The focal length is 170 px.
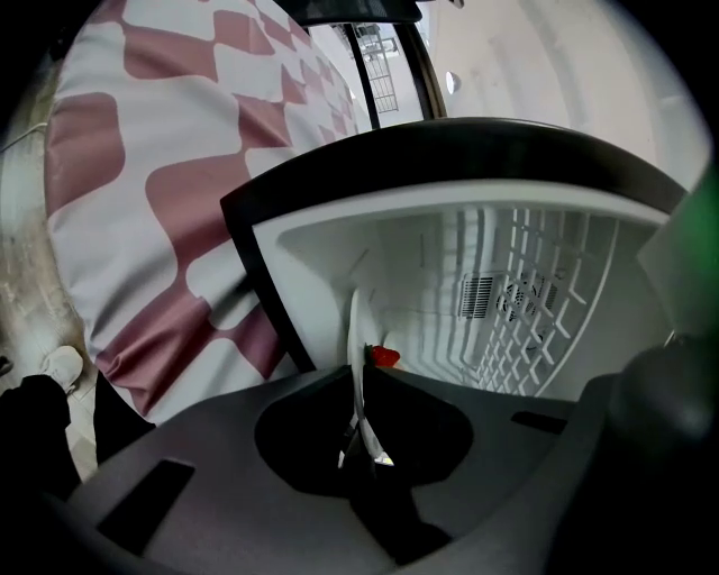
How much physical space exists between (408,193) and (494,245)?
0.252 m

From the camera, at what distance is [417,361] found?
36.8 cm

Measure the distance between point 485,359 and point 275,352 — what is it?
34.8 cm

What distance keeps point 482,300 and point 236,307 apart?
344 millimetres

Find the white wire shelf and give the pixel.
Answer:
(528,293)

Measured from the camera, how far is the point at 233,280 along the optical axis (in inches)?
3.76

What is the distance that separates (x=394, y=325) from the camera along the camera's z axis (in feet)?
1.112

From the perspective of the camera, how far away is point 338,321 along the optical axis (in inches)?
5.49

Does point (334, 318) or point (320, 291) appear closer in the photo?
point (320, 291)

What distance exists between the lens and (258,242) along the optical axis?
0.080 meters

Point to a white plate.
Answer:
(355,327)

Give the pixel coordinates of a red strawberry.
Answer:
(384, 355)

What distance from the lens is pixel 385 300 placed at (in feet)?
0.990

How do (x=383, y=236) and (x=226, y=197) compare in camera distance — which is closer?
(x=226, y=197)

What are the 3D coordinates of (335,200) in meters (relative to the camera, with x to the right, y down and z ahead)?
(-0.009, -0.032, 0.060)

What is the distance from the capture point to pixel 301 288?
0.333ft

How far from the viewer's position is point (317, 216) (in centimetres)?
6.5

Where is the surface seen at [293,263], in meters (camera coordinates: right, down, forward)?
(-0.037, -0.013, 0.094)

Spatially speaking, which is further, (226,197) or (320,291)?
(320,291)

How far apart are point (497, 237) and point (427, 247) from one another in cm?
10.9
